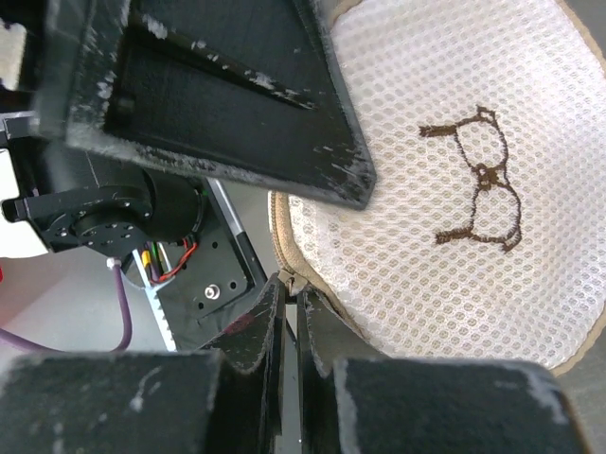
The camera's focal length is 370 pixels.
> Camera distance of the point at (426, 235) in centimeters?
12.4
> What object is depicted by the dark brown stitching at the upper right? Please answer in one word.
Glasses
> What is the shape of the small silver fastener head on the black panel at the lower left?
Round
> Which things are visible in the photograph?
The photograph shows a white textured fabric item with tan edging, black robotic gripper parts, and several coloured wires.
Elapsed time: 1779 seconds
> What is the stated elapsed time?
The stated elapsed time is 1779 seconds.
